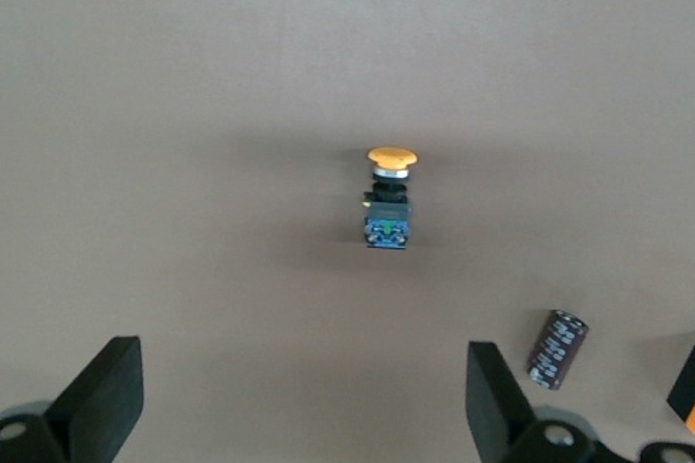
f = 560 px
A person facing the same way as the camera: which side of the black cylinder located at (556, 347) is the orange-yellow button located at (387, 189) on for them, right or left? left
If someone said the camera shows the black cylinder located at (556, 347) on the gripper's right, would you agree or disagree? agree
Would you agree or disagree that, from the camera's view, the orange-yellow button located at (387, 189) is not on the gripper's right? disagree
